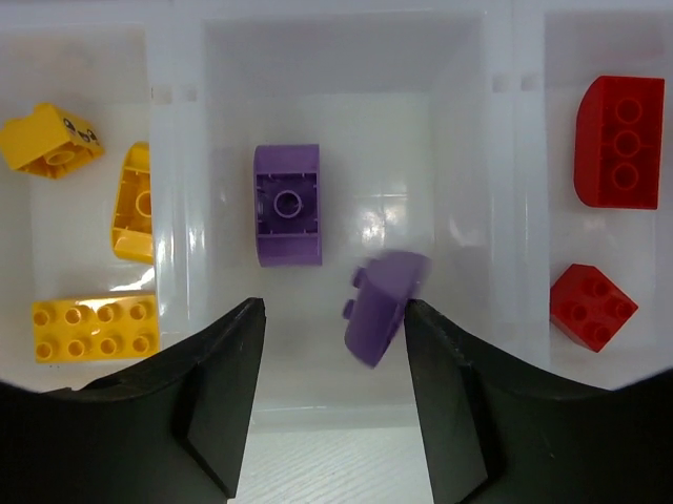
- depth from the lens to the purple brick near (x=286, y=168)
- I'd estimate 20.2 centimeters.
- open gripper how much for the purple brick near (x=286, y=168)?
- The purple brick near (x=286, y=168): about 3.1 centimeters.
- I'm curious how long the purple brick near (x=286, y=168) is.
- 5.9 centimeters.
